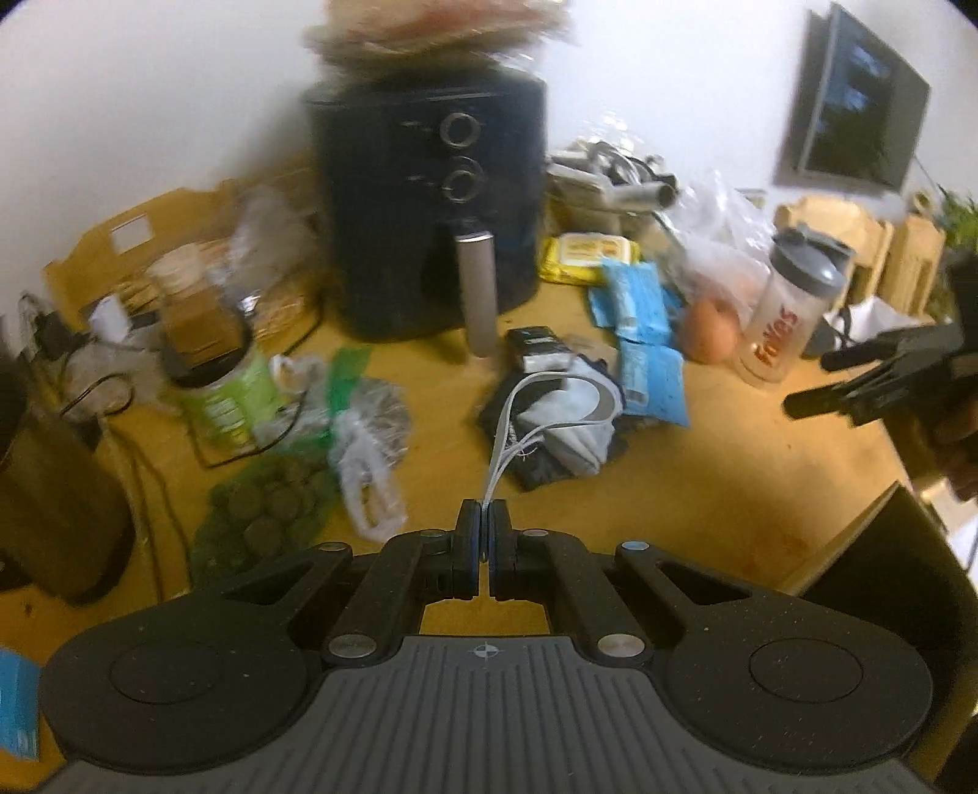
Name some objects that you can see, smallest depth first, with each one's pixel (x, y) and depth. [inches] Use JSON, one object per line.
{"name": "clear shaker bottle", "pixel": [809, 267], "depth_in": 13.1}
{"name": "green tin can", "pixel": [224, 398], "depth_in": 13.4}
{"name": "black air fryer", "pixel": [414, 171], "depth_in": 13.5}
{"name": "clear plastic bag", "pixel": [373, 502], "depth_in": 14.0}
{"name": "clear plastic bag", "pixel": [302, 381], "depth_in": 16.9}
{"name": "blue packet", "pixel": [652, 381], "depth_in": 17.0}
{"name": "clear plastic bag", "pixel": [145, 381], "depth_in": 17.0}
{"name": "clear plastic bag", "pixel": [607, 180], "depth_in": 18.8}
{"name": "blue packet", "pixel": [636, 291], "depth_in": 19.7}
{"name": "clear plastic bag", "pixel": [726, 242], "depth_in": 20.3}
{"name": "clear plastic bag", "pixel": [265, 269], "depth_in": 20.6}
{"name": "blue packet", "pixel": [601, 301], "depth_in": 20.8}
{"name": "yellow packet", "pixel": [575, 259], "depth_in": 21.9}

